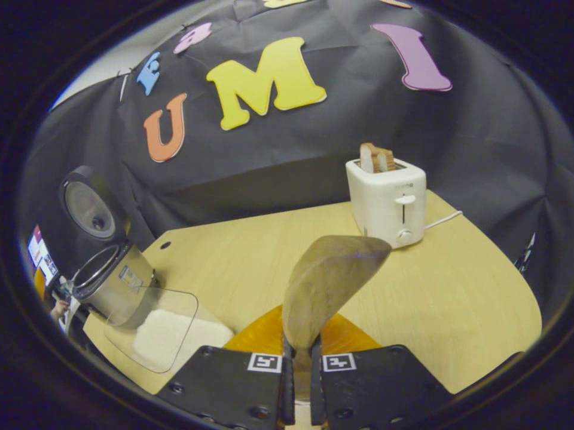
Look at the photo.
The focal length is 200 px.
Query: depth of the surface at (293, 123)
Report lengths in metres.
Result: It's 0.501m away.
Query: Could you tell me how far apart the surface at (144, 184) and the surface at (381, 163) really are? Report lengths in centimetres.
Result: 103.9cm
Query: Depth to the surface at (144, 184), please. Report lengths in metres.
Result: Looks like 0.810m.
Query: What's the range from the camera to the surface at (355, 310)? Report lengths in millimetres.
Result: Depth: 246mm.
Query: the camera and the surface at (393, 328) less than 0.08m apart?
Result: no
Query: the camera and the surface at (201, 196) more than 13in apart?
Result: yes
